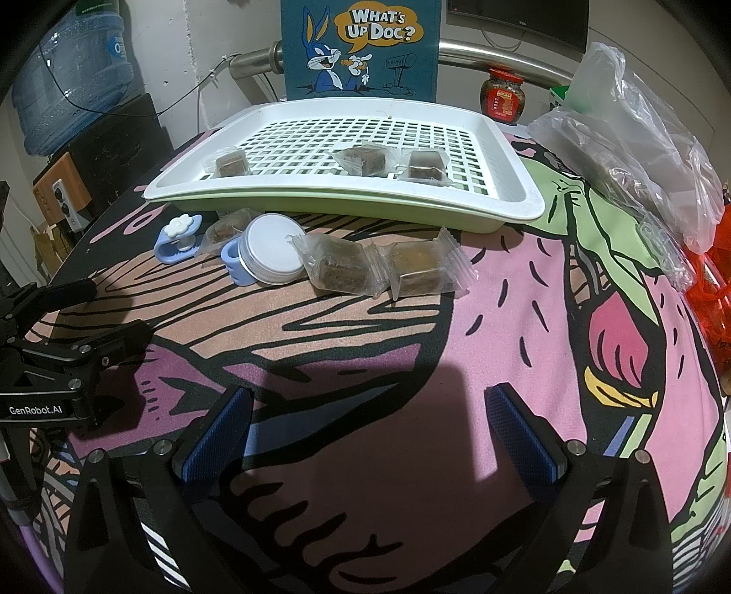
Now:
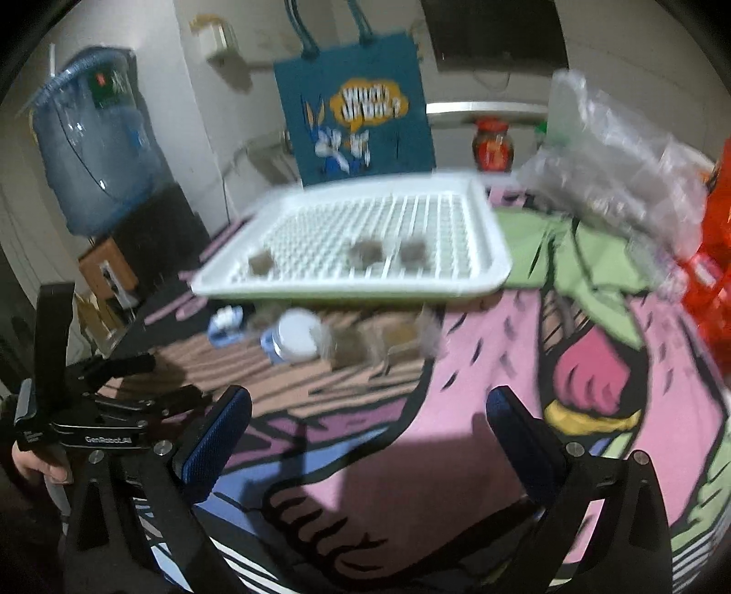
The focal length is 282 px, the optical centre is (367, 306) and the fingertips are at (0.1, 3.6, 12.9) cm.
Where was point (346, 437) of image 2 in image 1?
[337, 394]
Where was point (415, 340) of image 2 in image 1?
[435, 266]
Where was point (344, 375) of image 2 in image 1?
[334, 305]
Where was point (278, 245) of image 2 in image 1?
[255, 150]
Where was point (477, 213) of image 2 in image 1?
[496, 145]
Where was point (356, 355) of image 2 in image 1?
[354, 276]
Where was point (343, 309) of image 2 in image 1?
[332, 225]
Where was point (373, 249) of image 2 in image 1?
[376, 155]
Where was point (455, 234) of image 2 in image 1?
[467, 163]
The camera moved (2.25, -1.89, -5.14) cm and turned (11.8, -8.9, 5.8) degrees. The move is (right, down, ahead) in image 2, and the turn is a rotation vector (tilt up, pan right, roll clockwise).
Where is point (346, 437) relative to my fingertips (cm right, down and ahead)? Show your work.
In image 1: (337, 394)
Lens distortion: small
Corrected for the turn = (337, 394) rotated by (-11.8, 8.9, -5.8) degrees = (393, 463)
Shift in x = 393 - 346 = 47 px
Pixels from centre = 393 - 367 = 26 px
Depth = (focal length · move right - pixels from centre · move ahead) / shift = (282 · 2.25 - 26 · (-5.14)) / 47 = (634.5 - (-133.64)) / 47 = 768.14 / 47 = 16.3 cm
Right of the camera ≈ -1.4 cm
Down from the camera ≈ 8.2 cm
Offset = (right, down, depth) - fingertips = (-1.4, 8.2, 16.3) - (0.1, 3.6, 12.9) = (-1.5, 4.6, 3.4) cm
Between the fingers? no
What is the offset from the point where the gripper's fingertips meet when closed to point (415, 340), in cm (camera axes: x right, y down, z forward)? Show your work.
In image 1: (435, 266)
Lens distortion: small
Corrected for the turn = (435, 266) rotated by (-11.8, 8.9, -5.8) degrees = (481, 315)
Shift in x = 481 - 415 = 66 px
Pixels from centre = 481 - 367 = 114 px
Depth = (focal length · move right - pixels from centre · move ahead) / shift = (282 · 2.25 - 114 · (-5.14)) / 66 = (634.5 - (-585.96)) / 66 = 1220.46 / 66 = 18.5 cm
Right of the camera = (x - centre x) · depth / focal length = (415 - 367) · 18.5 / 282 = 3.1 cm
Down from the camera = (y - centre y) · depth / focal length = (340 - 306) · 18.5 / 282 = 2.2 cm
Offset = (right, down, depth) - fingertips = (3.1, 2.2, 18.5) - (0.1, 3.6, 12.9) = (3.0, -1.4, 5.6) cm
Between the fingers? no
